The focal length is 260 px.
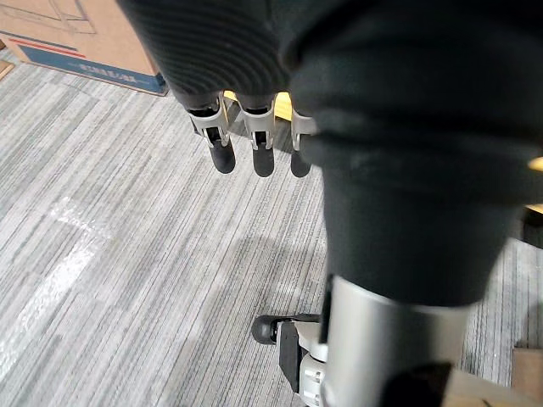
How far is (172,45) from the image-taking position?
0.214ft

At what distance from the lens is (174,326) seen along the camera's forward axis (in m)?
0.499

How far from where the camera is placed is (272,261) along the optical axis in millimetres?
556

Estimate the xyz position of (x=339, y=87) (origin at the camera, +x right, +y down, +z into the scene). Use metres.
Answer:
(0.015, -0.031, 0.064)

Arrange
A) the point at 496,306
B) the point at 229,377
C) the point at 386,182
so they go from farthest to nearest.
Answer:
the point at 496,306, the point at 229,377, the point at 386,182

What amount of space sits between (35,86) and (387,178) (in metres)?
1.003

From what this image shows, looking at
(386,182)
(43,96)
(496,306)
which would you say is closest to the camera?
(386,182)

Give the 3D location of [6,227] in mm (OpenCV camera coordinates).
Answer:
(-592, 34, 548)

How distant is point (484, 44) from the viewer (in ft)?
0.167

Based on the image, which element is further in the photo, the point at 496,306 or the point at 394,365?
the point at 496,306

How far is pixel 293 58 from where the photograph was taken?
64mm

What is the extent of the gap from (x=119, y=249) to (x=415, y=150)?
61.8 centimetres

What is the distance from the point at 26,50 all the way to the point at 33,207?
46.3 centimetres

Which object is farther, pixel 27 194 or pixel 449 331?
pixel 27 194

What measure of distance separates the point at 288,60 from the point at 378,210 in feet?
0.151

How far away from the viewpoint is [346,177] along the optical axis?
0.071 metres

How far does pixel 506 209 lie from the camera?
0.064 m

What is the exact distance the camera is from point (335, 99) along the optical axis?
6.6 centimetres

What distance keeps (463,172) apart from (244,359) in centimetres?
52.7

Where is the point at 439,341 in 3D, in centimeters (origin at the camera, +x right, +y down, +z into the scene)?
(4.9, 3.9, 7.8)

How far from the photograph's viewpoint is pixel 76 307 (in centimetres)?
50.0

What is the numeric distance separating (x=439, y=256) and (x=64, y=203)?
0.732 m
